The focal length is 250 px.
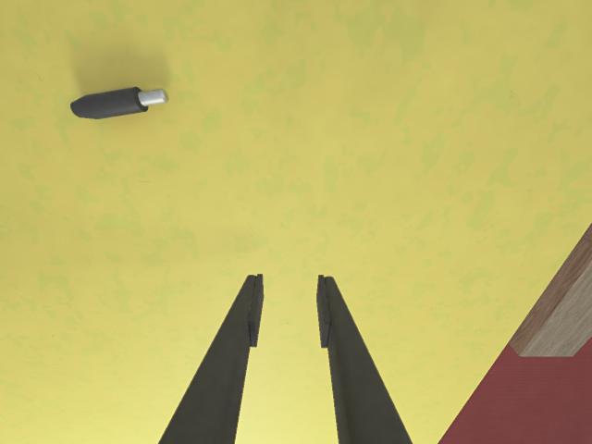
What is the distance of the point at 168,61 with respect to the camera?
0.102 metres

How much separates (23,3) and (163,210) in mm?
91

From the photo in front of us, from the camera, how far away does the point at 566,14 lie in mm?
97

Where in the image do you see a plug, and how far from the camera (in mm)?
(117, 103), 101 mm

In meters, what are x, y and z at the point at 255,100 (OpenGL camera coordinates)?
(-0.018, 0.054, -0.110)

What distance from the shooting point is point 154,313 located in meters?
0.173

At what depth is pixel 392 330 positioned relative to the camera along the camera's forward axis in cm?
18.7

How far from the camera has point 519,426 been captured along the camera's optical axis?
1887 mm

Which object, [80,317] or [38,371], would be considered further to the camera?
[38,371]

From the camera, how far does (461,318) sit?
18.2 centimetres

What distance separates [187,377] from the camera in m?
0.212

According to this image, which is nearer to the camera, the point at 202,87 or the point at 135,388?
the point at 202,87

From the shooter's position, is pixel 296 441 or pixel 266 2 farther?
pixel 296 441

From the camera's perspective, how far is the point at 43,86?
0.106 m

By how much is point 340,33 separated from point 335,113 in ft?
0.096

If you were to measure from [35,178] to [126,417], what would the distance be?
0.246 meters

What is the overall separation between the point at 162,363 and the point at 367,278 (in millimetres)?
178

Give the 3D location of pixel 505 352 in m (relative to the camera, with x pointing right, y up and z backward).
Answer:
(1.208, -0.755, -1.430)
